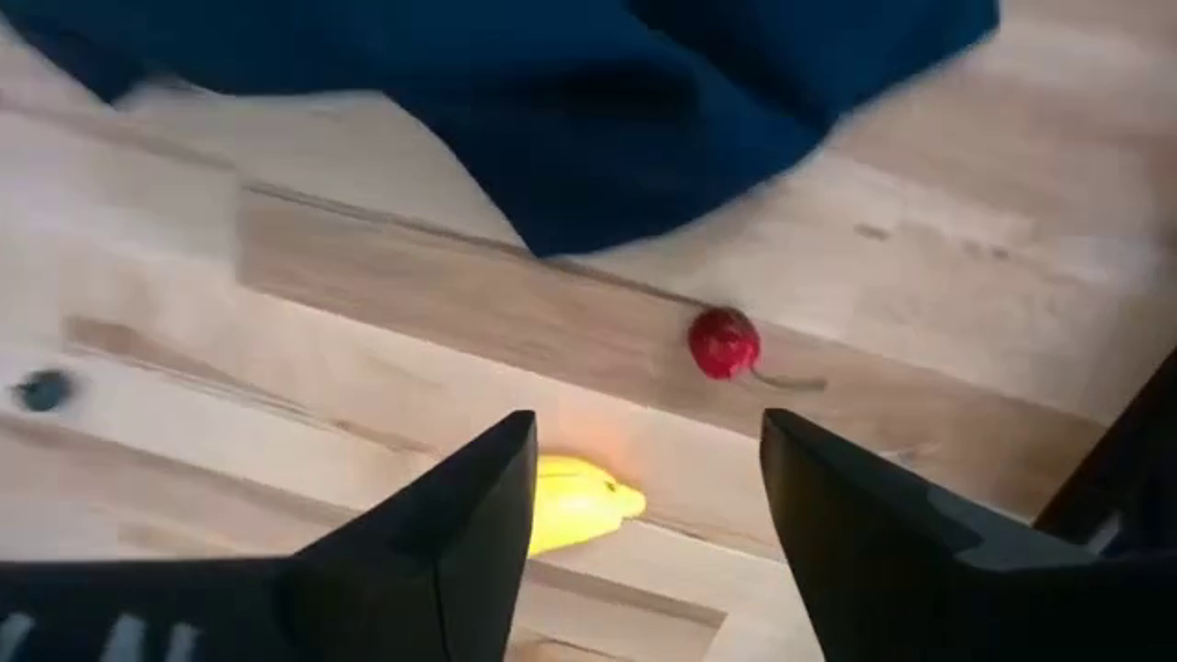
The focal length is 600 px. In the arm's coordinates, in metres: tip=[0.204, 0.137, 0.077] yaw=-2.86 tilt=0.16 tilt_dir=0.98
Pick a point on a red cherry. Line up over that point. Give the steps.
Red cherry: pixel (725, 344)
Spot straight below the gripper: (670, 262)
Gap right in the picture ≈ 0.019 m
Gap up in the picture ≈ -0.021 m
Picture right, in the arm's axes = (cos(yaw), sin(yaw)) = (cos(-2.86), sin(-2.86)) = (-0.961, -0.278)
Picture up, in the arm's axes = (-sin(yaw), cos(yaw)) = (0.278, -0.961)
Move = gap right × picture right + gap up × picture up = 0.019 × (-0.961, -0.278) + (-0.021) × (0.278, -0.961) = (-0.024, 0.015) m
New position = tip + move = (0.204, 0.137) + (-0.024, 0.015) = (0.180, 0.152) m
Distance to move = √((-0.024)² + 0.015²) = 0.028 m
Already lined up (within 0.02 m)? 0.028 ≥ 0.02, so no
